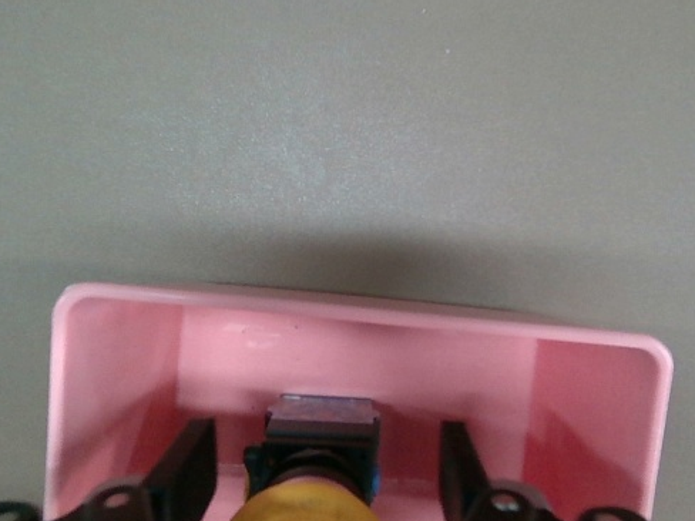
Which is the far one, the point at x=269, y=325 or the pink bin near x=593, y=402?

The point at x=269, y=325 is more distant.

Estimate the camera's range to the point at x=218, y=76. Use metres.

Around 0.191 metres.

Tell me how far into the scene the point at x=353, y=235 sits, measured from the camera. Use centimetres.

I'd estimate 19.4 centimetres.

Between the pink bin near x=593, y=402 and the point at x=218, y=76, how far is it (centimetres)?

approx 16.0 centimetres

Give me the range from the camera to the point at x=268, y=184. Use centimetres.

That's 19.3 centimetres.

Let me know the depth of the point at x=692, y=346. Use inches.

7.7 inches, roughly.

